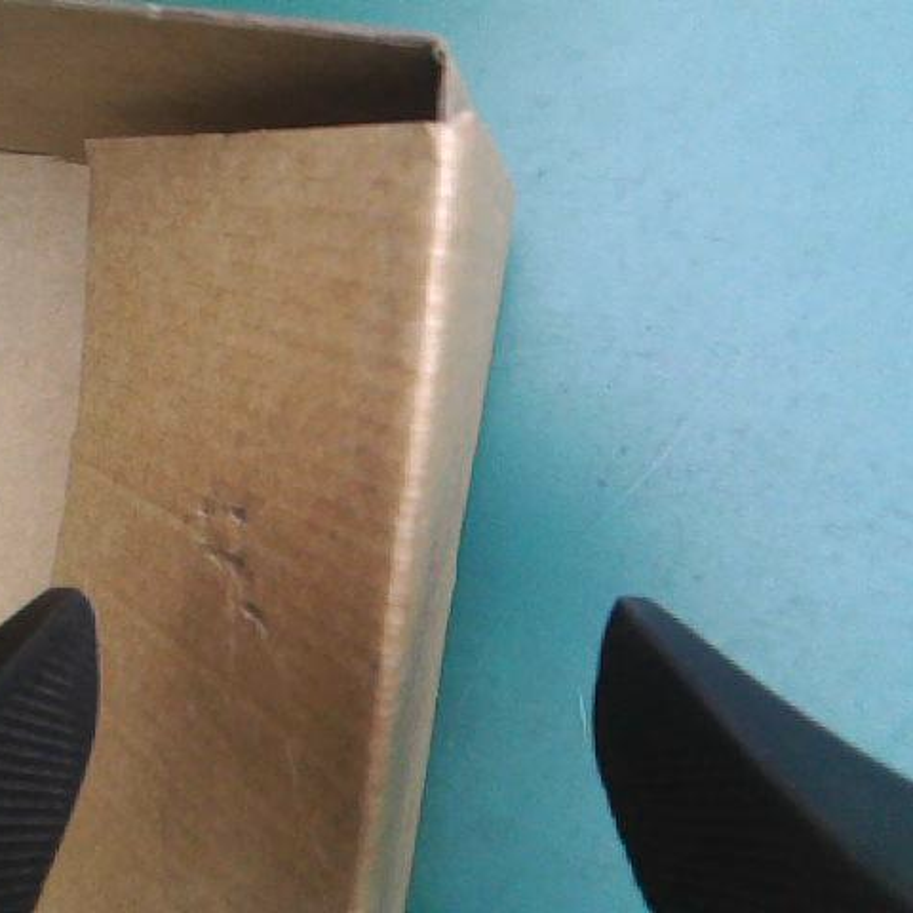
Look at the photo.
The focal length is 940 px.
(1) how far from the box at (48,390) are the gripper tips right now
1. 16.1 cm
2. 7.7 cm
Solution: 1
